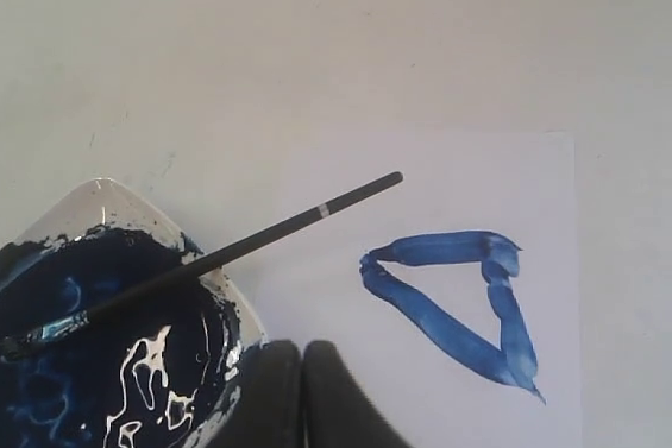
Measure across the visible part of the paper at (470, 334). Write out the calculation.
Real span ≈ 17.9 cm
Edges: (291, 339), (578, 332)
Apparent span = √((578 − 291)² + (339 − 332)²) = 287 px
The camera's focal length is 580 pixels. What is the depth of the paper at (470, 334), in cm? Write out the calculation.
Depth = focal length × real span / apparent span = 580 × 17.9 / 287 = 36.2 cm
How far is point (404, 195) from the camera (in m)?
0.431
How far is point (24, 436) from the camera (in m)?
0.401
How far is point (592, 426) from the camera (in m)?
0.334
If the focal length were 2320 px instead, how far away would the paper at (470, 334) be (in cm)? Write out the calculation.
Depth = focal length × real span / apparent span = 2320 × 17.9 / 287 = 144.7 cm
